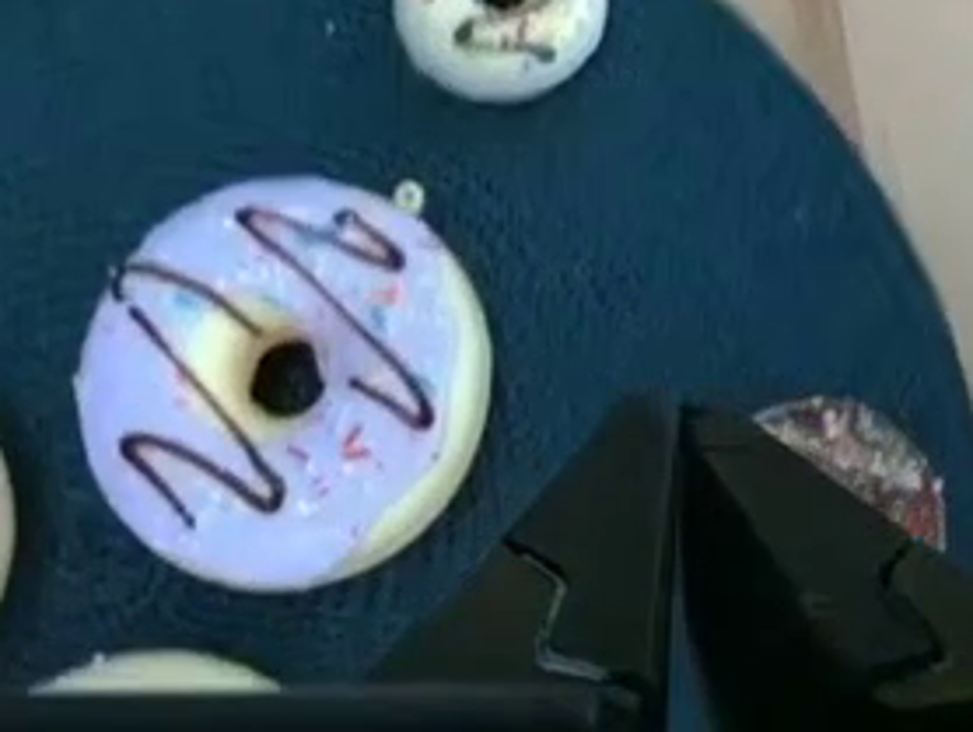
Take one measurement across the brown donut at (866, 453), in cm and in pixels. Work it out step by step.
Real size ≈ 3.7 cm
Edge pixels: (790, 400), (944, 510)
Size in pixels = √((944 − 790)² + (510 − 400)²) = 189 px
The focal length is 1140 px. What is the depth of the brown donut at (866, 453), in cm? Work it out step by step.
Distance from the camera = focal length × real size ÷ size in pixels = 1140 × 3.7 ÷ 189 = 22.3 cm
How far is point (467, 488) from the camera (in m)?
0.242
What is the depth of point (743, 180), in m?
0.262
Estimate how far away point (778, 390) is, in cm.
24.7
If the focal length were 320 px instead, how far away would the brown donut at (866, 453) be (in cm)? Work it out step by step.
Distance from the camera = focal length × real size ÷ size in pixels = 320 × 3.7 ÷ 189 = 6.3 cm
